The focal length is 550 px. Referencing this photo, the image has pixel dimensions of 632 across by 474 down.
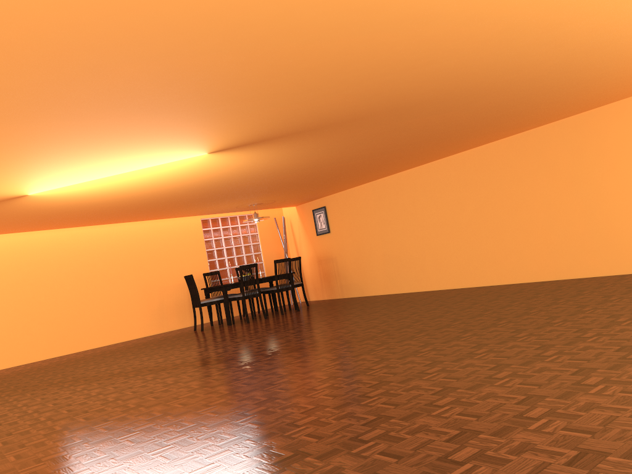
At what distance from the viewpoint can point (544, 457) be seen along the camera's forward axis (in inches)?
61.9

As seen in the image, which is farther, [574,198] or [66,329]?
[66,329]

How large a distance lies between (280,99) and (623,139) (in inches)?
150

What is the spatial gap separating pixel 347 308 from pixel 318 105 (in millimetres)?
3917

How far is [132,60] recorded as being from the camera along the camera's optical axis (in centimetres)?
249

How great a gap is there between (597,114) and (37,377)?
633 cm

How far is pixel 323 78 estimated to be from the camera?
3202 millimetres

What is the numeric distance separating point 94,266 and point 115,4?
21.9 ft

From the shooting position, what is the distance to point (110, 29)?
2.17m

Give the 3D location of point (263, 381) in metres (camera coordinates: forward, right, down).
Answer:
(3.36, -0.32, 0.89)

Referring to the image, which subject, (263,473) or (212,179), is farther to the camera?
(212,179)

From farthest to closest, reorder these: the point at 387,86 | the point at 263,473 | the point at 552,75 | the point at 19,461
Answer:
the point at 552,75 → the point at 387,86 → the point at 19,461 → the point at 263,473

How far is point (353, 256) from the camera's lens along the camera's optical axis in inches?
345

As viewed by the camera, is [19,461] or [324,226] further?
[324,226]

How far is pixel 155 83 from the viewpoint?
2.82 m

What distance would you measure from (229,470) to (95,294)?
672 centimetres

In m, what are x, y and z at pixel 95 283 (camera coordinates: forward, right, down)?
(8.00, -3.22, 0.68)

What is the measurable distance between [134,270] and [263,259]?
2326mm

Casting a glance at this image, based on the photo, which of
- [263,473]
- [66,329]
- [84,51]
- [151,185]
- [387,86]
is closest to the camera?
[263,473]

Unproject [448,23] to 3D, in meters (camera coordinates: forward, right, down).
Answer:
(2.71, 0.66, -1.06)

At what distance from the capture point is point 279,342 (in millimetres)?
4994

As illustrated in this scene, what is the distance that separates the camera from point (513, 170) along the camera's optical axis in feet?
21.0

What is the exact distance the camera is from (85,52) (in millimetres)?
2333
